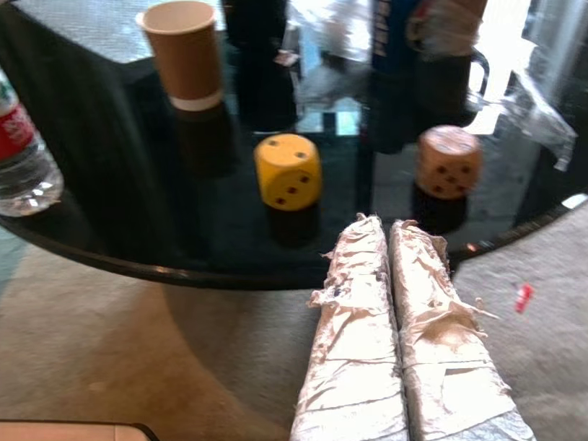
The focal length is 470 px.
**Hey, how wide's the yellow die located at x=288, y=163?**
Approx. 5.4 cm

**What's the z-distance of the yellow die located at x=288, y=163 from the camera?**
Approx. 38.4 cm

